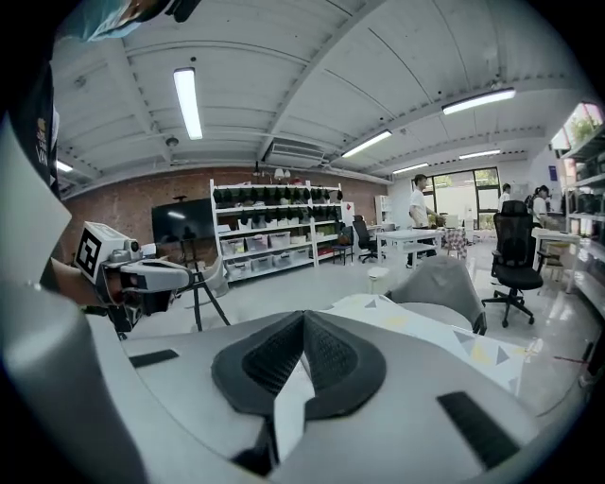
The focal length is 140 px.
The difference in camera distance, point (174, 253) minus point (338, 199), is -1.24 m.
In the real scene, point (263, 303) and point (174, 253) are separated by 2.26 m, point to point.
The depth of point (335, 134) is 2.72 m.
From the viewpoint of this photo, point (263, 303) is 1.93 m away.
